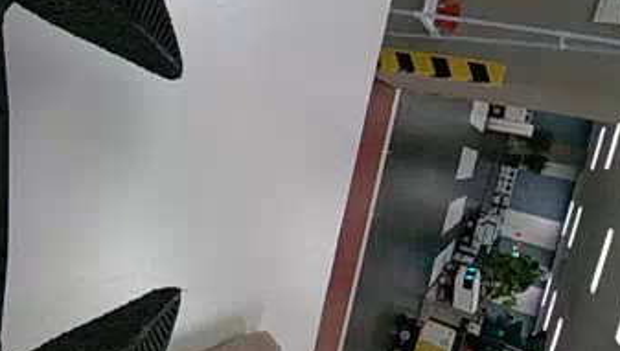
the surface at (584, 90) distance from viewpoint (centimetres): 165.2
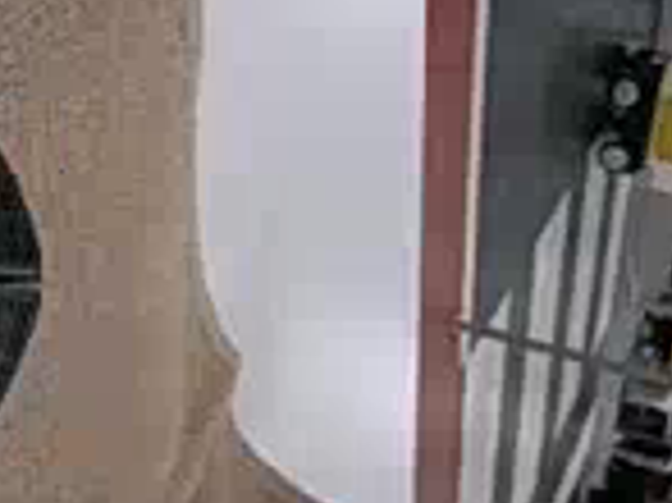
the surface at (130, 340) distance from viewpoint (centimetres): 31.0
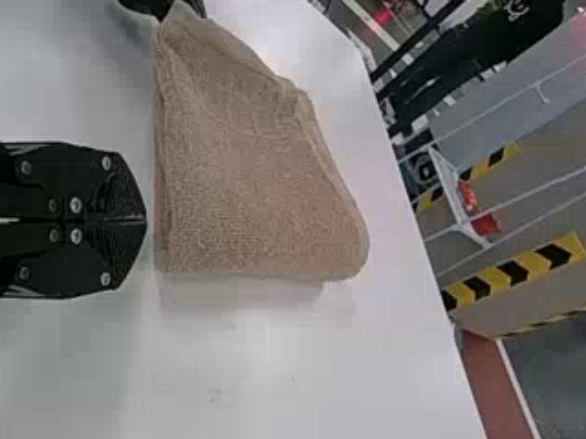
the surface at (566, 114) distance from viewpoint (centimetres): 205.1
